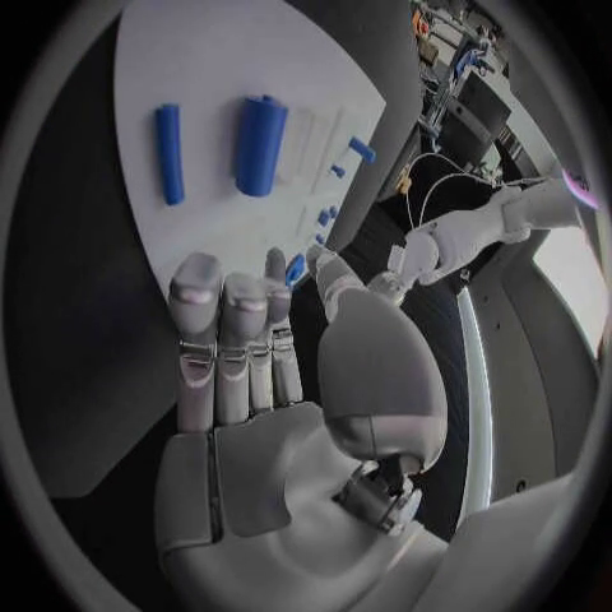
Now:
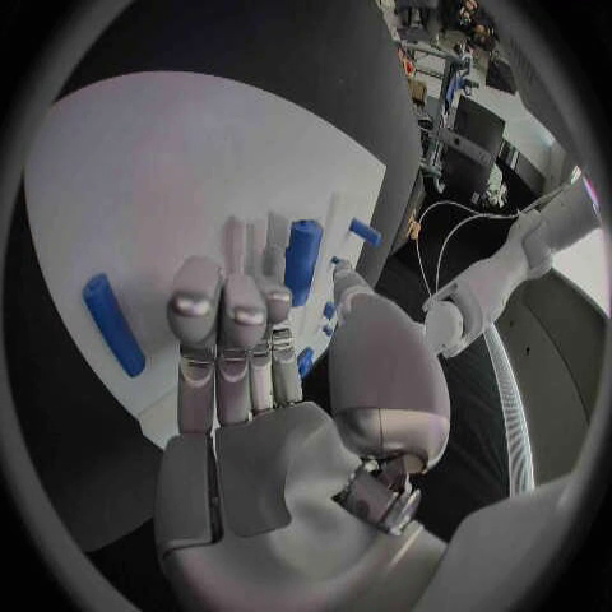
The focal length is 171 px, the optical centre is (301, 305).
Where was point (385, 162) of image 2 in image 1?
[386, 99]
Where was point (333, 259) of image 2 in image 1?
[333, 167]
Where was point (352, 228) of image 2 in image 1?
[352, 145]
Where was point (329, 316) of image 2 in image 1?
[323, 224]
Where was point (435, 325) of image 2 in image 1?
[416, 250]
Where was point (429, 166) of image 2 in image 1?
[428, 124]
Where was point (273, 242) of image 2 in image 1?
[292, 129]
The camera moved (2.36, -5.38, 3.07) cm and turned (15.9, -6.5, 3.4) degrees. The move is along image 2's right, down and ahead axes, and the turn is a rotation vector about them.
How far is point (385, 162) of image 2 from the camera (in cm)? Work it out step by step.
Match in image 1: (386, 99)
Lens distortion: too large to triangulate
Estimated depth ≈ 22.8 cm
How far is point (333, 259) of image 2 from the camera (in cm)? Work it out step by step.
Match in image 1: (333, 167)
Lens distortion: too large to triangulate
Estimated depth ≈ 21.7 cm
